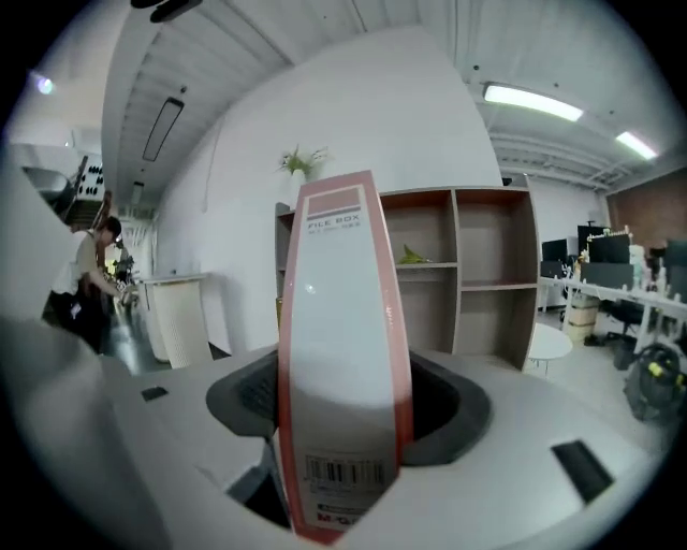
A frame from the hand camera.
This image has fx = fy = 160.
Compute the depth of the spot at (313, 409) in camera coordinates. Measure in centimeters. 6.9 cm
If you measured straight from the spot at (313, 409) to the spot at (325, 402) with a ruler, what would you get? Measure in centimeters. 0.8 cm
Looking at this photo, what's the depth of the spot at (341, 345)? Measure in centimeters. 8.3 cm
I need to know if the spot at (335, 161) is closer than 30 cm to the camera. no
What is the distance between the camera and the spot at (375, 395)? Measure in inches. 2.7 in
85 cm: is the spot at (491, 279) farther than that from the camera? no
